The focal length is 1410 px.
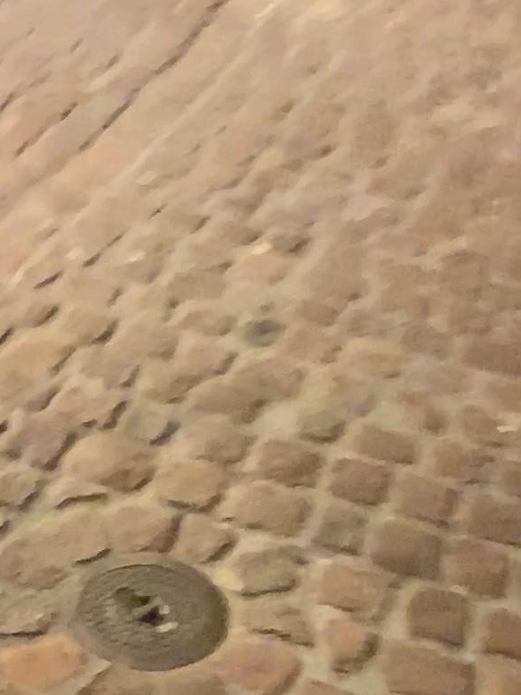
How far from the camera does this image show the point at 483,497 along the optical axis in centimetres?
204

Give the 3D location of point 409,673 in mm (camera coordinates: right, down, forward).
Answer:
(183, 397, 1719)

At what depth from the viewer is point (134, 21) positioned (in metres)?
3.39

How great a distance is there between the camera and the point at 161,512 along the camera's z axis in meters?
1.92

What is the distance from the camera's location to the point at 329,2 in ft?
12.2

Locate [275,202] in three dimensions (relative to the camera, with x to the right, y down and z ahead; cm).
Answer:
(3, -27, 273)

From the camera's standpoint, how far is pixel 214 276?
97.0 inches

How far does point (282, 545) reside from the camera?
1887 millimetres

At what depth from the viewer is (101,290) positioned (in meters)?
2.38

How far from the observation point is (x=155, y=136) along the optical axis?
2.90 m

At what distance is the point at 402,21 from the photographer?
3.67 m

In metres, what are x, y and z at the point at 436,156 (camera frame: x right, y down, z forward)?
(0.36, -0.39, 3.00)
